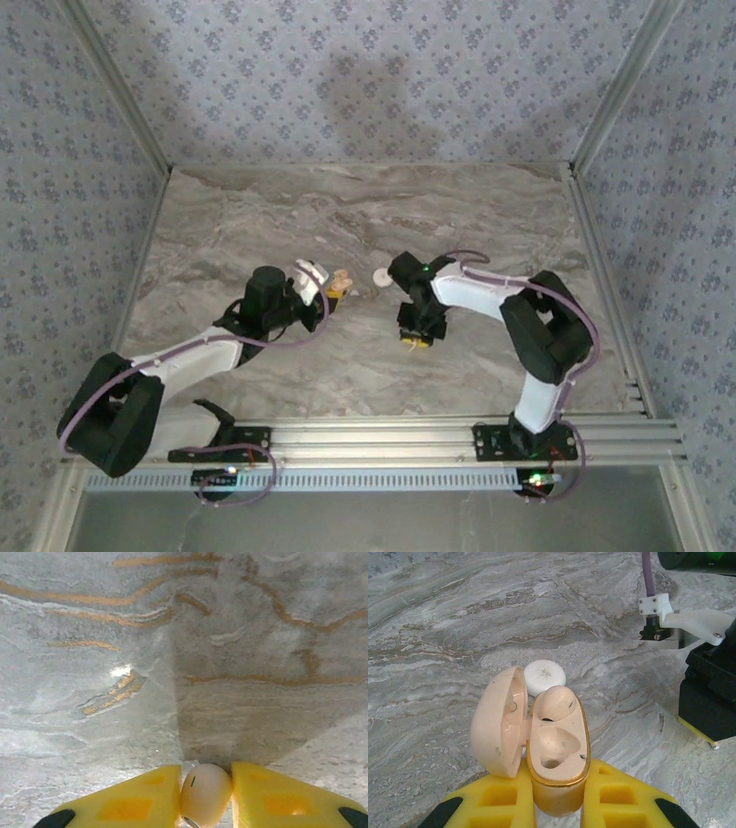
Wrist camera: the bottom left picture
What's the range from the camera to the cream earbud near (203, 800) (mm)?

83mm

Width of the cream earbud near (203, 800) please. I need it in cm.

1.4cm

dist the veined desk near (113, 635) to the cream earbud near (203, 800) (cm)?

5.2cm

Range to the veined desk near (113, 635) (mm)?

71mm

